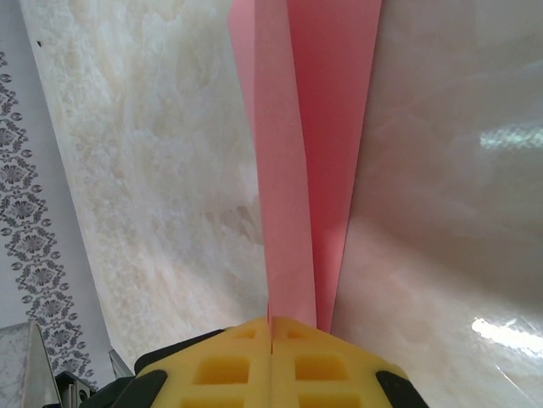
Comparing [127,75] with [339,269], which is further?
[127,75]

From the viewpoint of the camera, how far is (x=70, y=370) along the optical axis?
1.878 feet

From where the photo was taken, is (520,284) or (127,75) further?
(127,75)

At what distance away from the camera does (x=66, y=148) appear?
466mm

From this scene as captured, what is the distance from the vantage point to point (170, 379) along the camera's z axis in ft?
0.198

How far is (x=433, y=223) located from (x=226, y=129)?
10.6cm

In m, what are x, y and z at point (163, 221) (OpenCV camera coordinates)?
(-0.083, 0.011, 0.255)

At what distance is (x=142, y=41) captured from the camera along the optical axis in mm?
211

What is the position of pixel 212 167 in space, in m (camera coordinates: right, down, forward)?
(-0.032, -0.022, 0.182)

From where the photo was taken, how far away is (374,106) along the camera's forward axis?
10.3 centimetres

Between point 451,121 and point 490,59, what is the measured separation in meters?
0.016

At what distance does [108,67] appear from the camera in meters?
0.268

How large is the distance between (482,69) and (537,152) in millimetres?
23

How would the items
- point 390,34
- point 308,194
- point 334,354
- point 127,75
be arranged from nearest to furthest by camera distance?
point 334,354 < point 390,34 < point 308,194 < point 127,75

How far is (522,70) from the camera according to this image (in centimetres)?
7.4

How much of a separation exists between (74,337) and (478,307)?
65.2cm

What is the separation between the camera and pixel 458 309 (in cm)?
9.8
